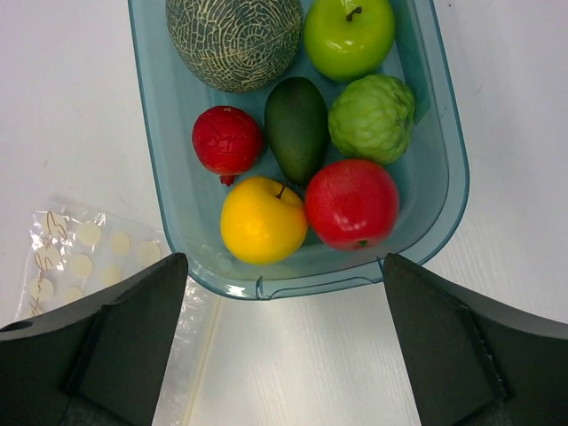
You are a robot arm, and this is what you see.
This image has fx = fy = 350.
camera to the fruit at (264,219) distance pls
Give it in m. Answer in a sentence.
The fruit at (264,219) lies at roughly 0.284 m from the camera.

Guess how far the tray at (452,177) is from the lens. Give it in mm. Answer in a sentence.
The tray at (452,177) has a depth from the camera of 256 mm.

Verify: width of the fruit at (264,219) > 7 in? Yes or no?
No

